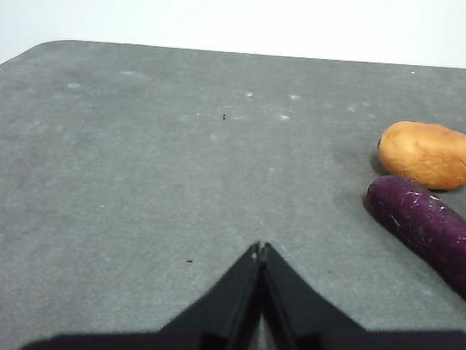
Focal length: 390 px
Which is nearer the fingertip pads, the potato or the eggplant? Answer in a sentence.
The eggplant is closer.
